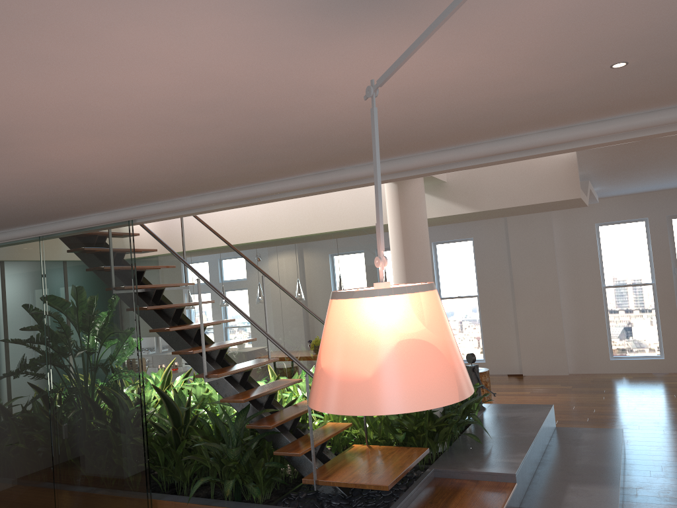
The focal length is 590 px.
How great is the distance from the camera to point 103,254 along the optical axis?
162 inches

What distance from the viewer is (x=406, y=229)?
4702 millimetres

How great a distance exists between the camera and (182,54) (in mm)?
1524

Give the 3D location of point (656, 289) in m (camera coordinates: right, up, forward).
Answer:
(4.78, -0.53, 8.80)

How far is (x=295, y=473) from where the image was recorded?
4.40 meters

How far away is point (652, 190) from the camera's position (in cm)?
857

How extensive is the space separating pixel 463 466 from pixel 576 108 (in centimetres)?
272

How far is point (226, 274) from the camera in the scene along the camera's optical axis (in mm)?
6695

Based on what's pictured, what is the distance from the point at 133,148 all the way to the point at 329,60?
1117mm

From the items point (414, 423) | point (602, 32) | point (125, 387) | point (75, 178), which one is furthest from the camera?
point (414, 423)

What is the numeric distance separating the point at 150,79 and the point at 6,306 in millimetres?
3676

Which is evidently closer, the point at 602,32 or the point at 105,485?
the point at 602,32

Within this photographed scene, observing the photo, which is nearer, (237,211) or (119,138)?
(119,138)

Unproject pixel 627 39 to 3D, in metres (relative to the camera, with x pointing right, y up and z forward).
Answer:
(0.83, 0.62, 1.69)

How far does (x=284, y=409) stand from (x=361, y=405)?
328cm

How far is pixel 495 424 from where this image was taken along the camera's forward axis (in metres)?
5.20

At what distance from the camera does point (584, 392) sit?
7.88 metres

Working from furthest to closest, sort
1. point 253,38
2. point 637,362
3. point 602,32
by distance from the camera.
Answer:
point 637,362, point 602,32, point 253,38

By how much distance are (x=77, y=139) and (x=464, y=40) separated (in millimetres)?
1465

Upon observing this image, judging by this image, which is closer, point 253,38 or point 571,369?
point 253,38

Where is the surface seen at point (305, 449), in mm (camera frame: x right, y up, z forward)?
(-210, -1252, 3756)

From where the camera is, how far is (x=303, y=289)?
6240 millimetres

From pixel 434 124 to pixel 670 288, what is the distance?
7.81 meters
